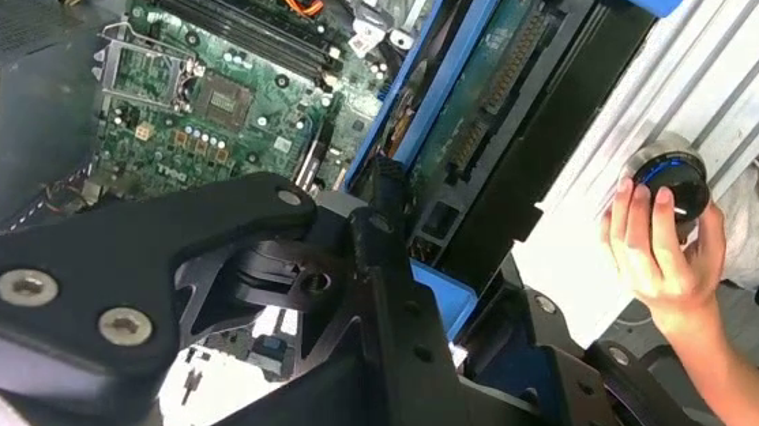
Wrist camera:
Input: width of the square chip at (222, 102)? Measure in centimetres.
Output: 4.2 cm
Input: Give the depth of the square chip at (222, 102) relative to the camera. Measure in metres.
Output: 0.446 m
